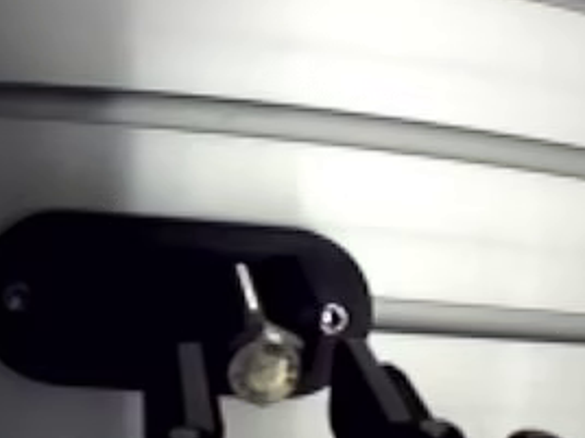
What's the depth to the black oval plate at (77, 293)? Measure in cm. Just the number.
20.4
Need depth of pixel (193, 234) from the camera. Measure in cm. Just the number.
21.2
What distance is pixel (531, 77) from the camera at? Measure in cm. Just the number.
23.7
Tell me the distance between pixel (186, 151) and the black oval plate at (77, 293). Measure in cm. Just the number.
4.7
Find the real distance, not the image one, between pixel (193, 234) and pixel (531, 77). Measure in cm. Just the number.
11.0
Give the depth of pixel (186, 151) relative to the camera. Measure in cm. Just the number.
21.7
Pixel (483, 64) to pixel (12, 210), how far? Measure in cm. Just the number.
13.6
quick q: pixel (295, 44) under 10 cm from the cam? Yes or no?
No.
